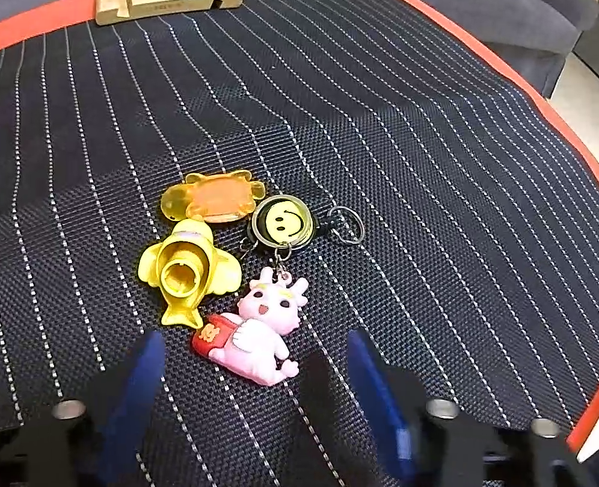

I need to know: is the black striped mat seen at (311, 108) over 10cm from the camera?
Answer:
yes
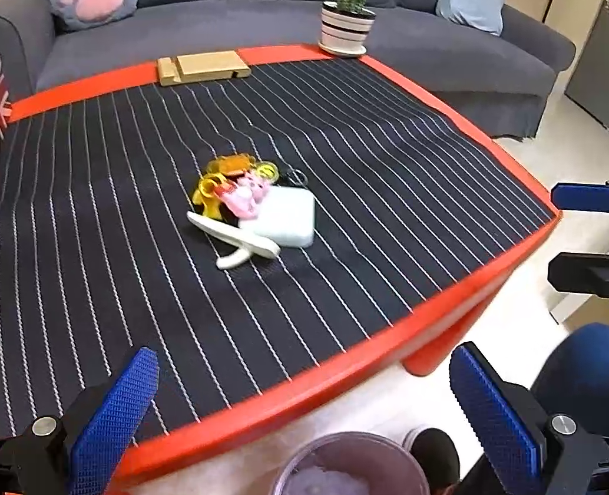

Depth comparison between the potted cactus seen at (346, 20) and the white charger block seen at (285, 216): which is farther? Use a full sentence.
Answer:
Between the potted cactus seen at (346, 20) and the white charger block seen at (285, 216), the more distant from the lens is the potted cactus.
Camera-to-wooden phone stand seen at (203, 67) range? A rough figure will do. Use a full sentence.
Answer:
The distance between the camera and the wooden phone stand seen at (203, 67) comes out to 45cm.
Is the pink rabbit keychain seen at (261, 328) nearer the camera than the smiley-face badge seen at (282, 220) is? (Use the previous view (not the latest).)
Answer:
yes
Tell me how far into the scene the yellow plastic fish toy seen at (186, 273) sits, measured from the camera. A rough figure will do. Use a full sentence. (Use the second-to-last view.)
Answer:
The yellow plastic fish toy seen at (186, 273) is at a depth of 12cm.
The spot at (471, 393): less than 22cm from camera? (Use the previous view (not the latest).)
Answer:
yes
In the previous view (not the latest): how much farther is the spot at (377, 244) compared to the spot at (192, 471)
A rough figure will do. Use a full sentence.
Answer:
The spot at (377, 244) sits deeper in the scene than the spot at (192, 471), by 7cm.
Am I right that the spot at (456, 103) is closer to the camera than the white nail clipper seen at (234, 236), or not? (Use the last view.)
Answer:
no
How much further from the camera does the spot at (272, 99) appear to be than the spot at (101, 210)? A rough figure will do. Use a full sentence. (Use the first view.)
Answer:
Seen from the camera, the spot at (272, 99) lies further off than the spot at (101, 210) by about 7cm.
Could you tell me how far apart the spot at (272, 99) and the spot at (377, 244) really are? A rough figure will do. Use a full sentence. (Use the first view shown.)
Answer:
The distance of the spot at (272, 99) from the spot at (377, 244) is about 11cm.
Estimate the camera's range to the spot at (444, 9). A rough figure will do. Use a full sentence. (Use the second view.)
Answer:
Seen from the camera, the spot at (444, 9) lies at a depth of 127cm.
